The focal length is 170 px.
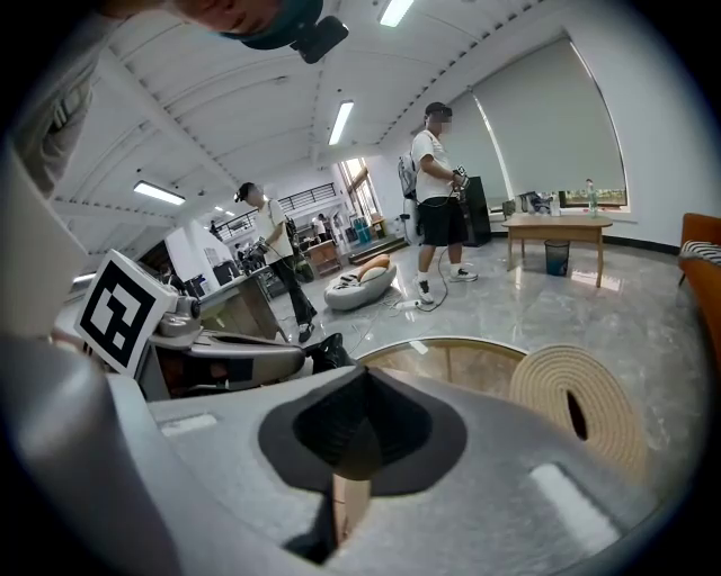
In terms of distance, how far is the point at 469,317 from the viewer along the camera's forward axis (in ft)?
3.547

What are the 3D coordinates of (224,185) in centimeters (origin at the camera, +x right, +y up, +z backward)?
(-323.4, 230.4, -303.3)

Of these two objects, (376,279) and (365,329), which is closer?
(365,329)

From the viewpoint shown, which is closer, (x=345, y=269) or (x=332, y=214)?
(x=345, y=269)

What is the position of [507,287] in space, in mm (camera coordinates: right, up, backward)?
(1244, -40, -1204)

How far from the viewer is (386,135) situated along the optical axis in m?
3.621

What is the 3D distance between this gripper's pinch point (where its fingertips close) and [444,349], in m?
0.386

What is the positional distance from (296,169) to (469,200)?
387.6 cm

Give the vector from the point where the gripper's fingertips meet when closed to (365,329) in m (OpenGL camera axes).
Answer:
(0.035, -0.353, -1.354)

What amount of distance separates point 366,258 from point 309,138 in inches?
118.39

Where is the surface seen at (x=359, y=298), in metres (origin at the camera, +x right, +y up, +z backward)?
(-0.026, -0.168, -1.790)

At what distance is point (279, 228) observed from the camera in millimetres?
1657

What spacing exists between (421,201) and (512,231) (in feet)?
2.957

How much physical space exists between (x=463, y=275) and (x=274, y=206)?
6.916 feet

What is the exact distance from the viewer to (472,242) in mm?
2457

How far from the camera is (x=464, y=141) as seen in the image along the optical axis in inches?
90.75

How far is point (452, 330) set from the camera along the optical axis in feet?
3.434

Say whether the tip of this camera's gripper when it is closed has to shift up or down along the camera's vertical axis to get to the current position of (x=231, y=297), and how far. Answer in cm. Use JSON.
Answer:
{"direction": "down", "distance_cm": 6.0}

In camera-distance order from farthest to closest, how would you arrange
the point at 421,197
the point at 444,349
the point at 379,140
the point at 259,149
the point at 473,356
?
1. the point at 379,140
2. the point at 259,149
3. the point at 421,197
4. the point at 444,349
5. the point at 473,356

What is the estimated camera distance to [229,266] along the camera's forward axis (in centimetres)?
376.0

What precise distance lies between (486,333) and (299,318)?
172.9 cm

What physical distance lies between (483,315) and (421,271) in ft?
2.111

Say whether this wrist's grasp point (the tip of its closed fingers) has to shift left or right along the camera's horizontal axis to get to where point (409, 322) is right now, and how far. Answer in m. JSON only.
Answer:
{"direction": "right", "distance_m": 0.382}

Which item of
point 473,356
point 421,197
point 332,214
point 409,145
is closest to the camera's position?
point 473,356

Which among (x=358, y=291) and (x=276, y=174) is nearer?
(x=358, y=291)

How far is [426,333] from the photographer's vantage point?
111.7 centimetres

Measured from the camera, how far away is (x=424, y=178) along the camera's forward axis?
125.0 cm
